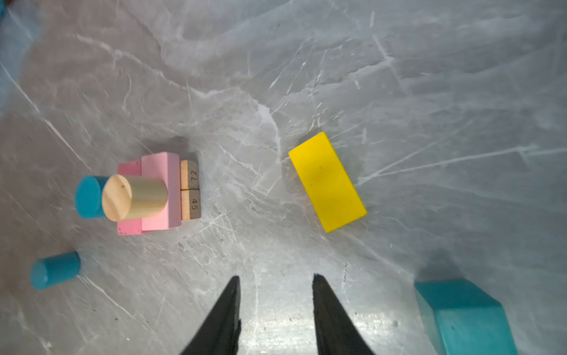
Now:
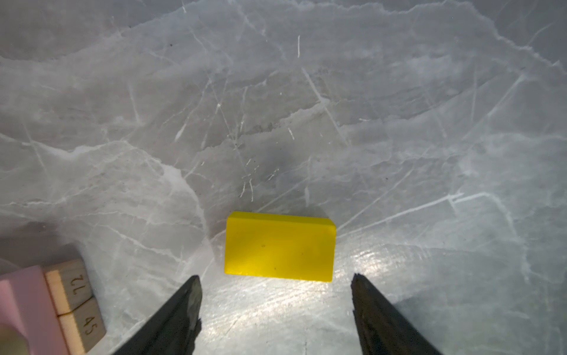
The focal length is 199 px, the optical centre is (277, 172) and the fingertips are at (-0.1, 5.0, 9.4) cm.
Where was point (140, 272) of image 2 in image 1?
[229, 178]
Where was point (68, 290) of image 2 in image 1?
[189, 175]
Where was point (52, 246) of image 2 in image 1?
[183, 152]
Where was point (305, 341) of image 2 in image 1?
[346, 263]
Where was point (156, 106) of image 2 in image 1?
[262, 65]
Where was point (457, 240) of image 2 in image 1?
[528, 194]
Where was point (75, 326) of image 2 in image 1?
[188, 199]
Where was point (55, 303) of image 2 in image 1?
[181, 181]
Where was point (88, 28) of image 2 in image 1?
[231, 19]
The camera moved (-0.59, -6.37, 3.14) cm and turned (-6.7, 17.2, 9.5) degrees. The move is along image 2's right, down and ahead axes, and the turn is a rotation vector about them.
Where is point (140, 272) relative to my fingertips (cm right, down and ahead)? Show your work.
In image 1: (229, 178)
Lens distortion: small
With the camera's turn undone = (229, 178) rotated by (6.7, -17.2, -9.5) degrees = (159, 168)
Parallax in y = 168 - 272 = -104 px
Pixels from centre = 168 - 172 = -4 px
Depth = (focal length * move down - pixels from centre * move ahead) / parallax = (199 * (-6.37) - (-4) * 3.14) / (-104) = (-1267.63 - (-12.56)) / (-104) = -1255.07 / (-104) = 12.1 cm
Right of the camera ~ -8.3 cm
Down from the camera ~ 5.7 cm
From the fingertips = (right, down, depth) - fingertips = (-8.3, 5.7, 12.1) - (-0.1, 5.0, 9.4) = (-8.2, 0.7, 2.7) cm
If I closed now, would that point be between the fingertips? no
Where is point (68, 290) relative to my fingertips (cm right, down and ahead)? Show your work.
In image 1: (189, 175)
Lens distortion: small
With the camera's turn undone = (189, 175) rotated by (6.7, -17.2, -9.5) degrees = (104, 173)
Parallax in y = 173 - 290 = -117 px
Pixels from centre = 173 - 172 = 1 px
Depth = (focal length * move down - pixels from centre * move ahead) / parallax = (199 * (-6.37) - 1 * 3.14) / (-117) = (-1267.63 - 3.14) / (-117) = -1270.77 / (-117) = 10.9 cm
Right of the camera ~ -11.5 cm
Down from the camera ~ 6.1 cm
From the fingertips = (right, down, depth) - fingertips = (-11.5, 6.1, 10.9) - (-0.1, 5.0, 9.4) = (-11.4, 1.1, 1.5) cm
If I closed now, would that point be between the fingertips? no
